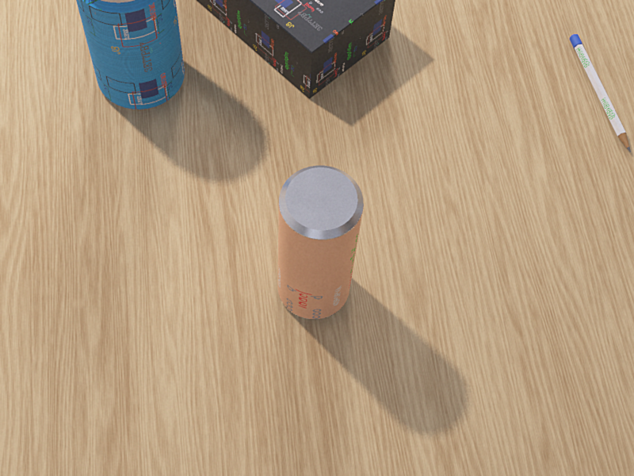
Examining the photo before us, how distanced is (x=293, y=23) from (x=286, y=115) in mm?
76

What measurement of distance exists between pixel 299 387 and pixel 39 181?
10.27 inches

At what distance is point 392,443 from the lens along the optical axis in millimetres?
676

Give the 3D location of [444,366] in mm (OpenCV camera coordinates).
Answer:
(91, 92, 703)

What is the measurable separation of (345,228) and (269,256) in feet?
0.48

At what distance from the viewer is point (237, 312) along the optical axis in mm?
716

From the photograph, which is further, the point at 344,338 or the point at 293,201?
the point at 344,338

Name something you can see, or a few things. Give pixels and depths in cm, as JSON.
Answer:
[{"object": "pencil", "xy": [599, 90], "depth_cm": 81.4}]

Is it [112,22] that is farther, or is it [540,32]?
[540,32]

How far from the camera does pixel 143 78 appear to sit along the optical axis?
753mm

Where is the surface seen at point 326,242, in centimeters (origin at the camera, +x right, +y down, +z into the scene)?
(0.6, 0.3, 60.4)

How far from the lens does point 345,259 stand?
640 mm

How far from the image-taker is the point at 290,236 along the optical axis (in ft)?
2.01

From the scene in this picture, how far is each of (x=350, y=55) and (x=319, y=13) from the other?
0.170ft

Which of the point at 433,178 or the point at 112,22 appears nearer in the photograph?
the point at 112,22

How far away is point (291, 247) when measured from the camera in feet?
2.05

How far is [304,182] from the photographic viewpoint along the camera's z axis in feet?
2.01

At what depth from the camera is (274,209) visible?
757 millimetres
